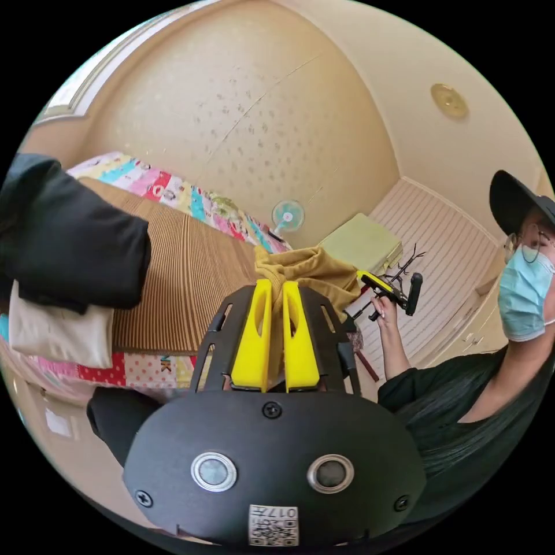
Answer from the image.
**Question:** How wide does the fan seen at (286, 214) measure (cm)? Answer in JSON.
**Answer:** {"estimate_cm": 35.2}

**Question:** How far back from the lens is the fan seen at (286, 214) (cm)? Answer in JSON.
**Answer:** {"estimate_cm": 171.9}

